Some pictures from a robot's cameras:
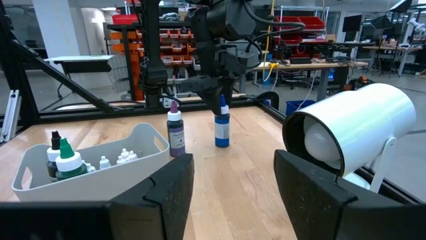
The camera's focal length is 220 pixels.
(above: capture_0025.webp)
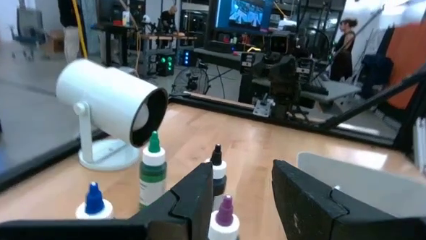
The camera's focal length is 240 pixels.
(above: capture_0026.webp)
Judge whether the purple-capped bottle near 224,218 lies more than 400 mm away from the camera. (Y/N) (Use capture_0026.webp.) N
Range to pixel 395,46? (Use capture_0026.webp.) 2949 mm
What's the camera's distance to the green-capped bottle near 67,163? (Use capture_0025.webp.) 268 mm
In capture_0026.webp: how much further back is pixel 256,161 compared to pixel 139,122 106 mm
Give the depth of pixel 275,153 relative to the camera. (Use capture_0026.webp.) 548 mm
